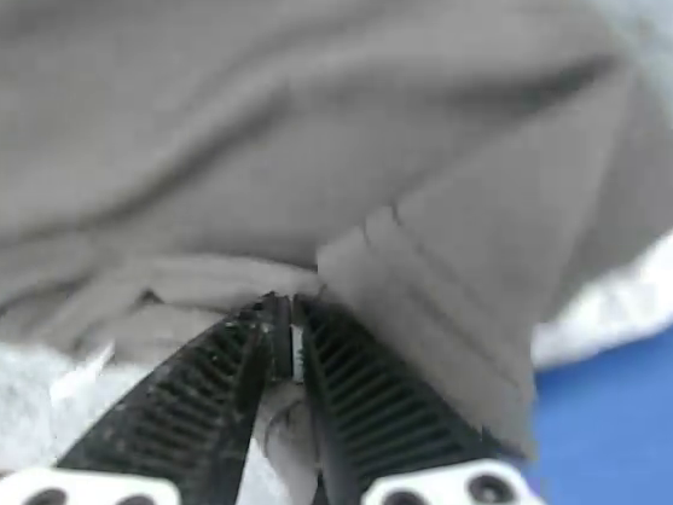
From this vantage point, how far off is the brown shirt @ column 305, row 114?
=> 5.0 inches
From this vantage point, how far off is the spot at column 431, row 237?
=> 5.2 inches
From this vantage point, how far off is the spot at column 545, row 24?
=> 4.3 inches
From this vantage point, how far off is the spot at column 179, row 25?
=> 4.8 inches
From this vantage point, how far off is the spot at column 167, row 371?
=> 4.0 inches
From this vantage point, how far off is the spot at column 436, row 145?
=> 5.0 inches
